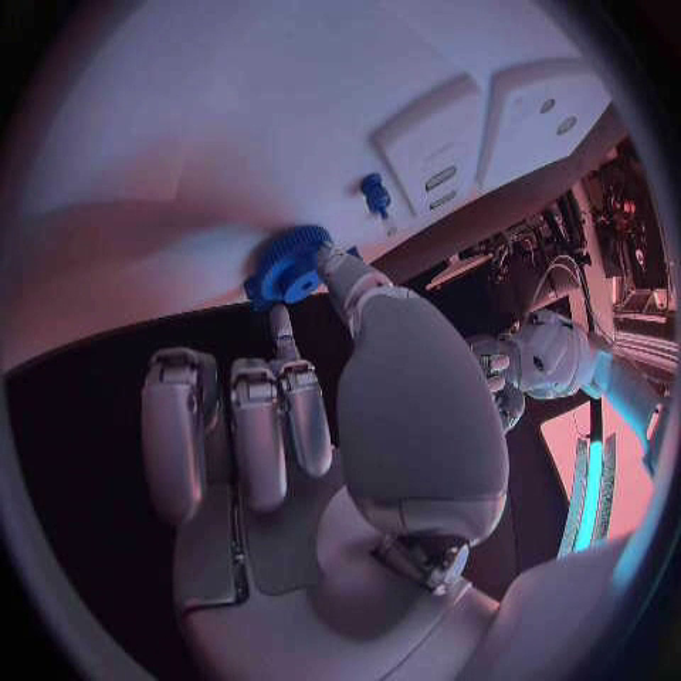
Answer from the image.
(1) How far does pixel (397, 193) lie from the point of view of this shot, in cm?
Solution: 11.4 cm
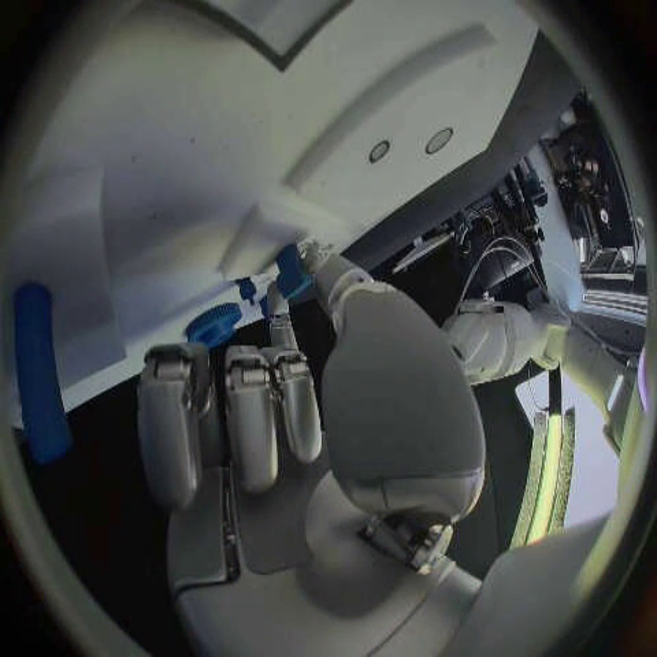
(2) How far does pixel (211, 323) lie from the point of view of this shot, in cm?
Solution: 15.5 cm
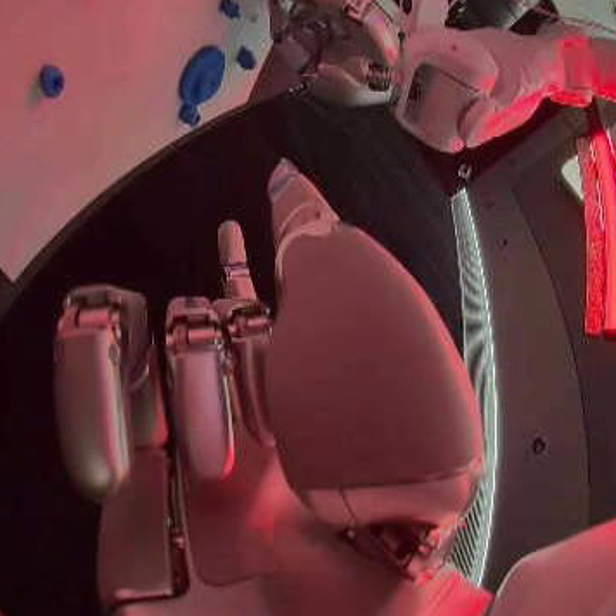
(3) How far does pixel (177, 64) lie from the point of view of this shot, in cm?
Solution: 15.1 cm
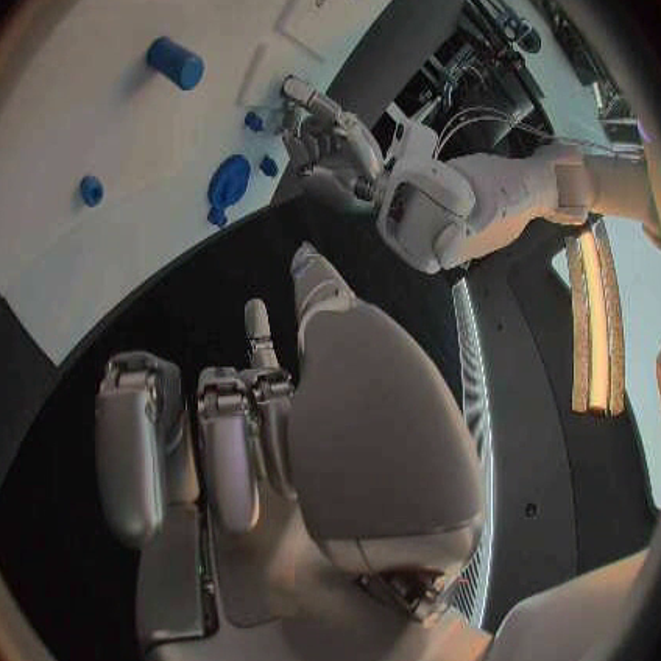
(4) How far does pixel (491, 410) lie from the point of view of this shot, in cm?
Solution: 130.9 cm
